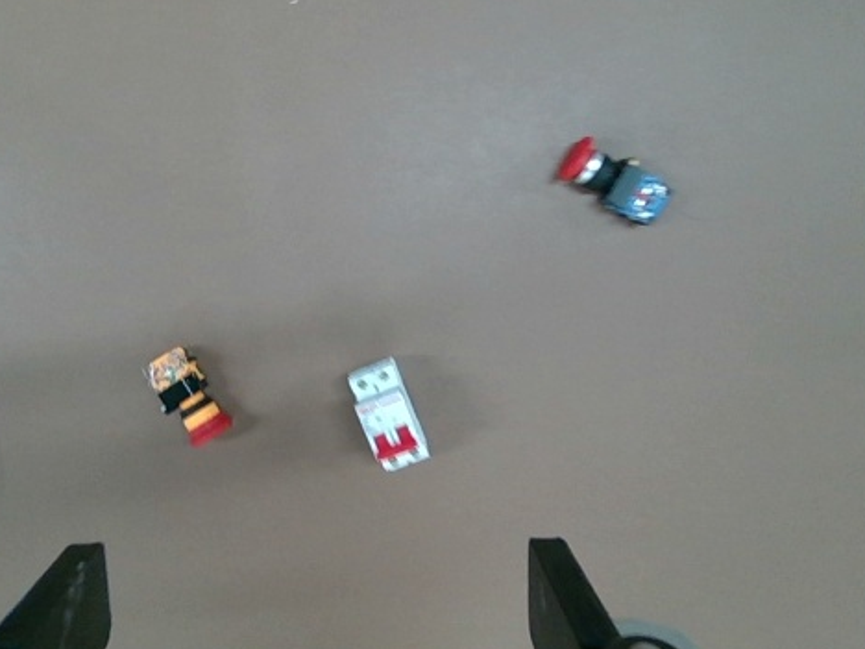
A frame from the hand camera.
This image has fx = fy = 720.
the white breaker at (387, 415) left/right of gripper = right
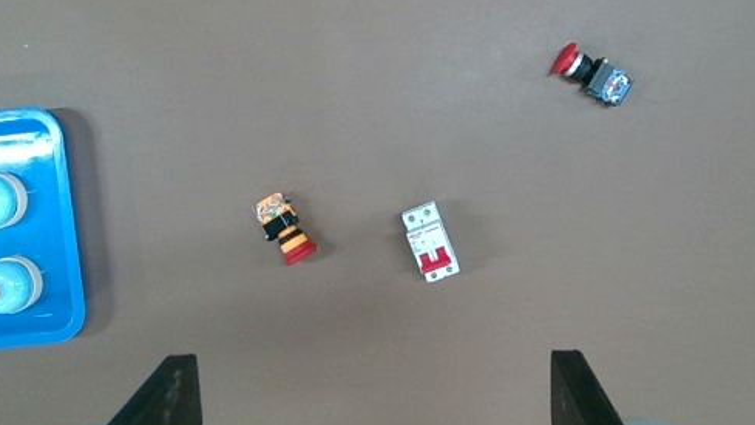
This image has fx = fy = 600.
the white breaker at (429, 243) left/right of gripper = right
